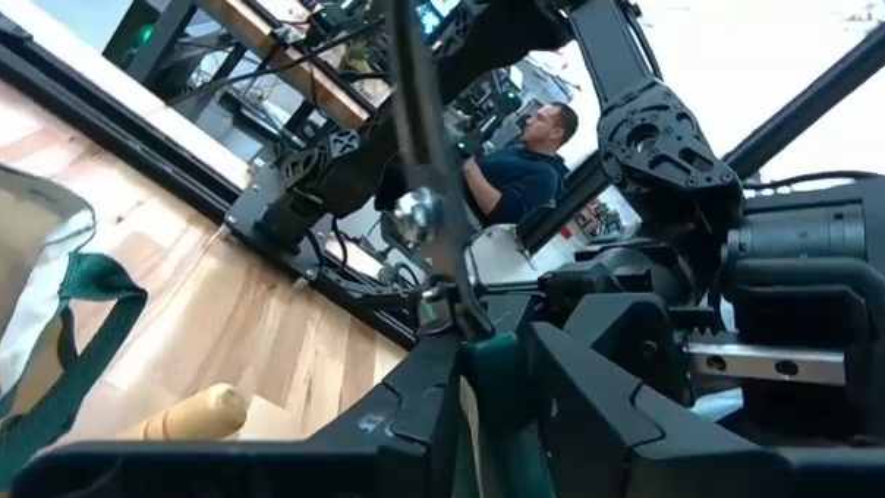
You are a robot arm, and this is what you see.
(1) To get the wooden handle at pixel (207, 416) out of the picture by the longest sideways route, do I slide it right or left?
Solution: Right
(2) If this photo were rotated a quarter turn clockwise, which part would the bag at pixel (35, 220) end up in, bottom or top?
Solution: Top
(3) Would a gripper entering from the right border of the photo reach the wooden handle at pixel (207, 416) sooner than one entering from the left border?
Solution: No
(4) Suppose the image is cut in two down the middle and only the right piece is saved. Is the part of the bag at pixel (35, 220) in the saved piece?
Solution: No
